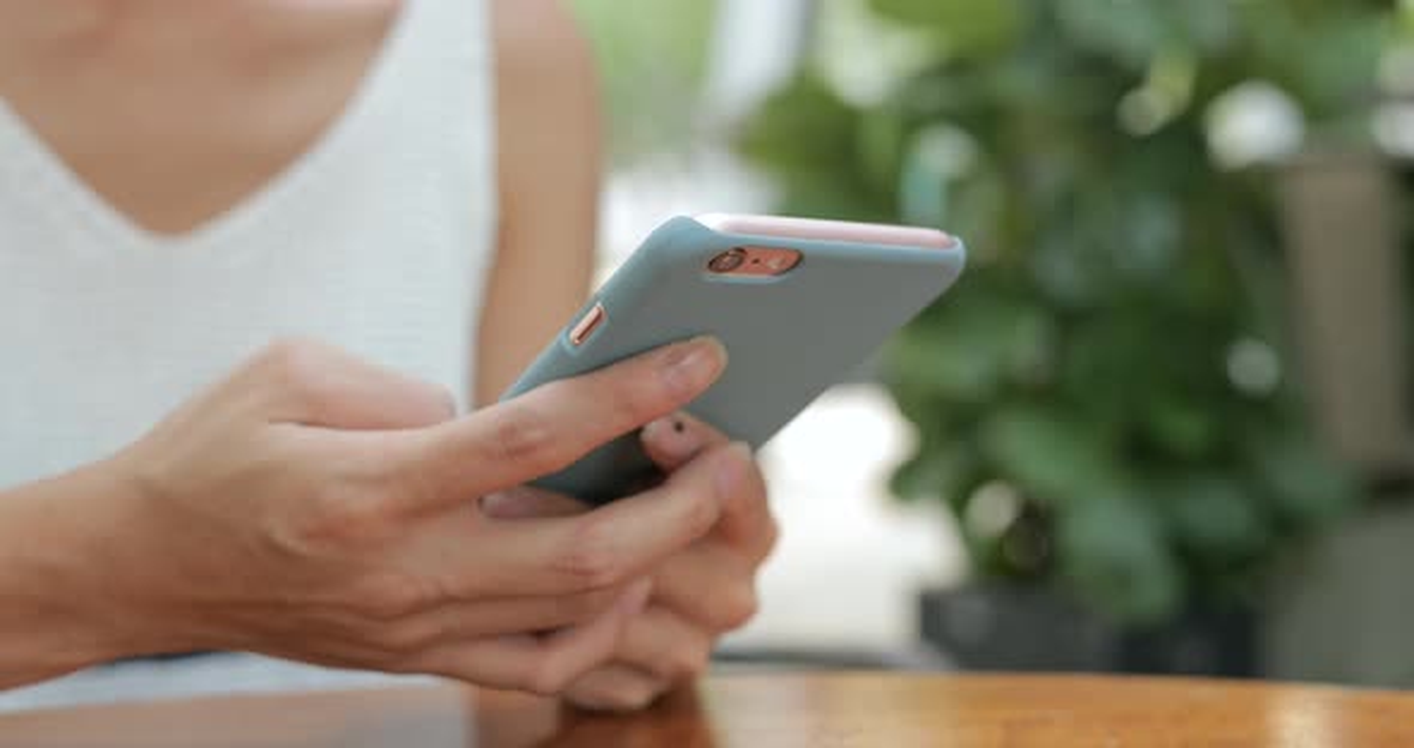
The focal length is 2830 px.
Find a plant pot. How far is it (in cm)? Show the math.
Pixel: (1082, 636)
Edge pixels: (921, 622), (1257, 650)
Size in pixels = √((1257 − 921)² + (650 − 622)²) = 337 px
Physical size ≈ 25.4 cm
Distance = focal length × physical size ÷ size in pixels = 2830 × 25.4 ÷ 337 = 213.3 cm
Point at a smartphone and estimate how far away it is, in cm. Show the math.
Pixel: (753, 315)
Edge pixels: (504, 396), (955, 238)
Size in pixels = √((955 − 504)² + (396 − 238)²) = 478 px
Physical size ≈ 11.9 cm
Distance = focal length × physical size ÷ size in pixels = 2830 × 11.9 ÷ 478 = 70.5 cm
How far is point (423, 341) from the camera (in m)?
0.998
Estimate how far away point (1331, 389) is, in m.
2.146
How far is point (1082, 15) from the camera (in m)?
1.990
